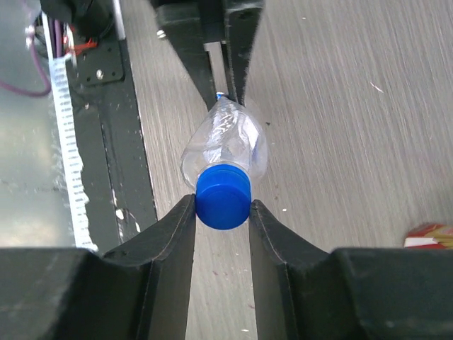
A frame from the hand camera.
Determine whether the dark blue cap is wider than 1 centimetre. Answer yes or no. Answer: Yes
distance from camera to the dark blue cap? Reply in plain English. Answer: I'd estimate 13.8 centimetres.
